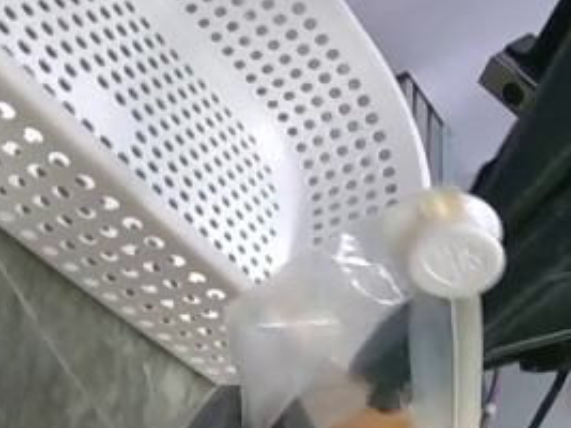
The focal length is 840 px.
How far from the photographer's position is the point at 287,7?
48.7 centimetres

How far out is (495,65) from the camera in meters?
0.209

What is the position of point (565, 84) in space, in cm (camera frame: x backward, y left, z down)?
(-14.7, -4.8, -2.2)

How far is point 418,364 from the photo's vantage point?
143mm

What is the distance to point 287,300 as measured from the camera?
0.464ft

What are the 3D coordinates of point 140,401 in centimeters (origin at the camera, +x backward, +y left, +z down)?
(-36.4, 6.4, 8.3)

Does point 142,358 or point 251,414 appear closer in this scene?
point 251,414

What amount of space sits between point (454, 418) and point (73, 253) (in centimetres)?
21.2

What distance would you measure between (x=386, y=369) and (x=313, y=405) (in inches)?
0.59

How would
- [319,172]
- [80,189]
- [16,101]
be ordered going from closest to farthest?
[16,101]
[80,189]
[319,172]

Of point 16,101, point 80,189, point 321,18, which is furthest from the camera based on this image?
point 321,18

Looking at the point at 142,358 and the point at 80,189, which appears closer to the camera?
the point at 80,189

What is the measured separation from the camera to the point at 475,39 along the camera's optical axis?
796 millimetres

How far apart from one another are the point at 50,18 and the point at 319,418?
31.1cm

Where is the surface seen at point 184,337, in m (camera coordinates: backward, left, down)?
(-0.360, 0.043, 0.054)

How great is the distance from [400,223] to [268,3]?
0.366 metres

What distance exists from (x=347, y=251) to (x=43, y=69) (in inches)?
11.23

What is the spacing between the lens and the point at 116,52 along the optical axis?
436 millimetres

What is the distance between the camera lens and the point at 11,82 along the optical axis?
0.247m

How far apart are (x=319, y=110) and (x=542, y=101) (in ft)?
1.246

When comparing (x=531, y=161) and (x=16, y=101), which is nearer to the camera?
(x=531, y=161)

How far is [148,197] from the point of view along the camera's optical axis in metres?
0.276

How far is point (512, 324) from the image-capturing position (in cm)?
16.5
